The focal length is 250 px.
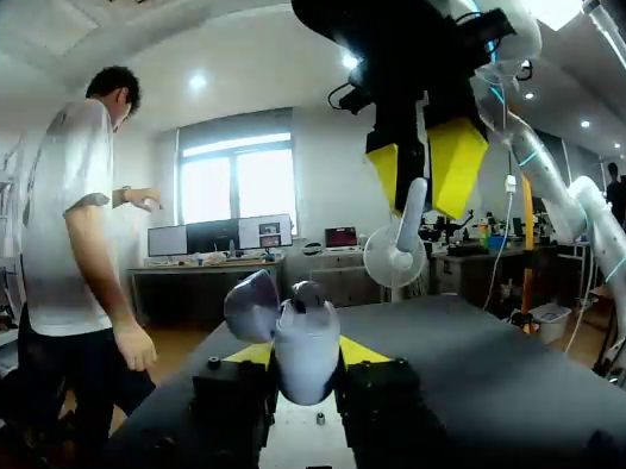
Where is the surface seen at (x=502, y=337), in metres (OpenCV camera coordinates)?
(0.369, 0.193, 0.350)

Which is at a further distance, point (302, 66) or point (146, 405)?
point (302, 66)

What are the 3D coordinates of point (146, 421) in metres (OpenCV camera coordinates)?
(-0.215, 0.242, 0.201)

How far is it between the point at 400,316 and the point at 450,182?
56.5 cm

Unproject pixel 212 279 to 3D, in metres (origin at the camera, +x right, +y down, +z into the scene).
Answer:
(-1.201, 0.529, 2.796)

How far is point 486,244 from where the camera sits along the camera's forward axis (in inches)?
58.31

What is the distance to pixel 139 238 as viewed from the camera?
2.474 metres

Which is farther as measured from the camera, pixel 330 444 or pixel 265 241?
pixel 265 241

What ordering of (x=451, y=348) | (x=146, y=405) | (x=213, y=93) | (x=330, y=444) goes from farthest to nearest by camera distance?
1. (x=213, y=93)
2. (x=451, y=348)
3. (x=146, y=405)
4. (x=330, y=444)

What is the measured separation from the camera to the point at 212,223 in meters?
2.555

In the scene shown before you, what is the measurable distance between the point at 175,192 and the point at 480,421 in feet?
11.194

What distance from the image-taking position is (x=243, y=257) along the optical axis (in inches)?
94.89

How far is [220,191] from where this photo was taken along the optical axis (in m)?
2.967

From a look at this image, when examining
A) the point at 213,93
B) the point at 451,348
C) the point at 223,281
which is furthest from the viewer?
the point at 223,281

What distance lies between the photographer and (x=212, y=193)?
2.975 metres

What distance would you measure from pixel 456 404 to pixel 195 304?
314.3 centimetres

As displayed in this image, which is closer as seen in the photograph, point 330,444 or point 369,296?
point 330,444

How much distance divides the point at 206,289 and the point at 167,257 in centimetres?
62.4

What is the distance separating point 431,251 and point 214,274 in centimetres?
233.7

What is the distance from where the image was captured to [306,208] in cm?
284.0

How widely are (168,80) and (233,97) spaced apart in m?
0.790

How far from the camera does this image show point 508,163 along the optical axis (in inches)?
97.29

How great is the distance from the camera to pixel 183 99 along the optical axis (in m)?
2.206
